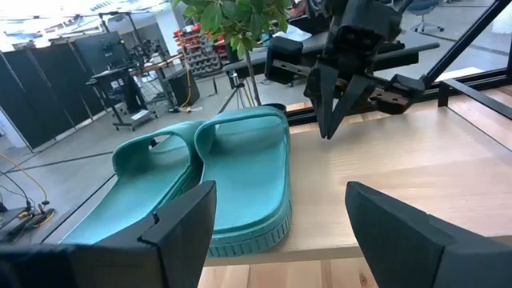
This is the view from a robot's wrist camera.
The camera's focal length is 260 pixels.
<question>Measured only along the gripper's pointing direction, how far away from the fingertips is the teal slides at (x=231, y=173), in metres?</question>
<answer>About 0.116 metres.</answer>
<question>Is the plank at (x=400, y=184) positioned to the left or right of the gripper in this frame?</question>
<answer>Right.</answer>
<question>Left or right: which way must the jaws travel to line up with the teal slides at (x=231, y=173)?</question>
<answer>Left.</answer>
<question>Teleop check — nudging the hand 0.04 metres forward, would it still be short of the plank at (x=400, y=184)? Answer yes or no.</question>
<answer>Yes.</answer>
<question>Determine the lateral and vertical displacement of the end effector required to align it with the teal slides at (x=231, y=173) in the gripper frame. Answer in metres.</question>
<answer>0.035 metres left, 0.048 metres down.</answer>
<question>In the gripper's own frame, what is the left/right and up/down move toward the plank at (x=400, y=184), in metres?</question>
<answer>0.105 metres right, 0.045 metres down.</answer>
